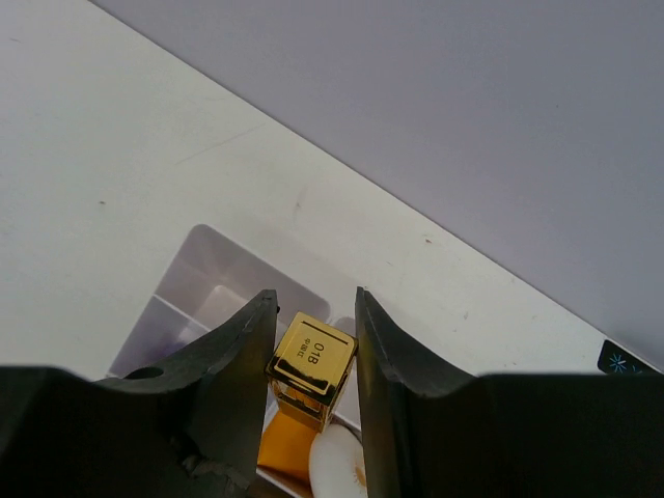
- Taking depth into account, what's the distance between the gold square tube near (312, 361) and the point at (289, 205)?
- 27.9cm
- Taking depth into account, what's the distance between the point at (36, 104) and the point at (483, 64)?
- 39.0cm
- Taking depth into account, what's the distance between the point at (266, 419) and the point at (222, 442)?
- 17.2cm
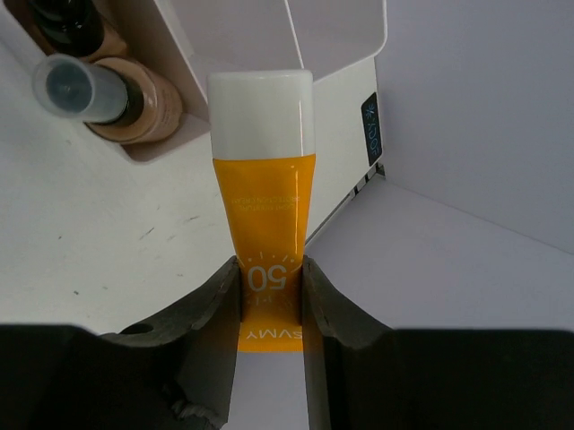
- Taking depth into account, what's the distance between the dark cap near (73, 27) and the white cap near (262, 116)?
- 9.2cm
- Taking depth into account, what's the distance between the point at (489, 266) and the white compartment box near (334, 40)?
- 37.8cm
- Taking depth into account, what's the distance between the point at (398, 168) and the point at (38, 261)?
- 47.9cm
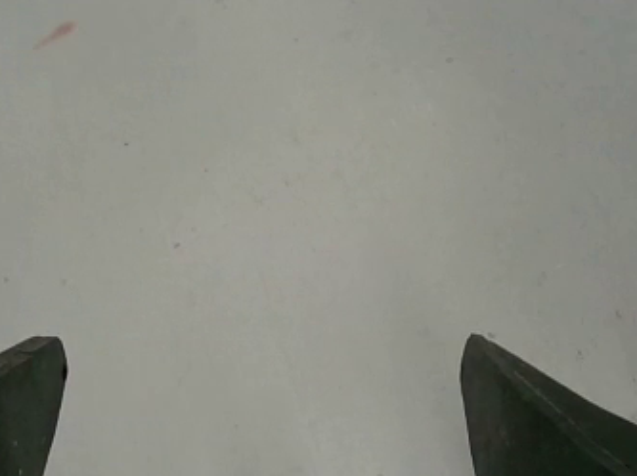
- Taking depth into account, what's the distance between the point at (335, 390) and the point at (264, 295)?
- 5.7cm
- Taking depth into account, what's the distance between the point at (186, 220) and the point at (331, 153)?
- 8.0cm
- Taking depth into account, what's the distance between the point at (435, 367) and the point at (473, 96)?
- 12.7cm
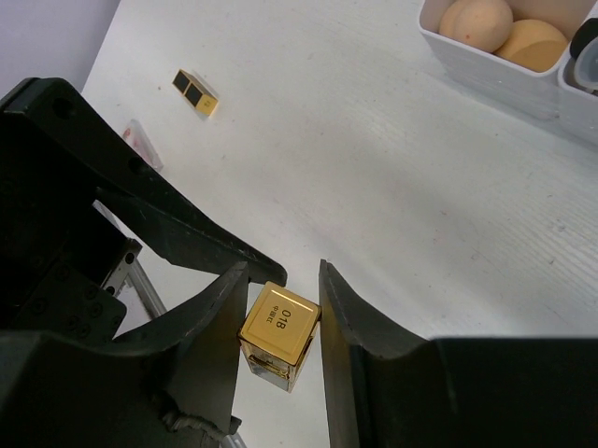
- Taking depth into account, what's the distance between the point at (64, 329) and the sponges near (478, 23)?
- 27.0cm
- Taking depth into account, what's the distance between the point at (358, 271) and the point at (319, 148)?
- 12.6cm
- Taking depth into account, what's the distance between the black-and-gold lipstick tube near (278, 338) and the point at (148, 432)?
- 6.5cm
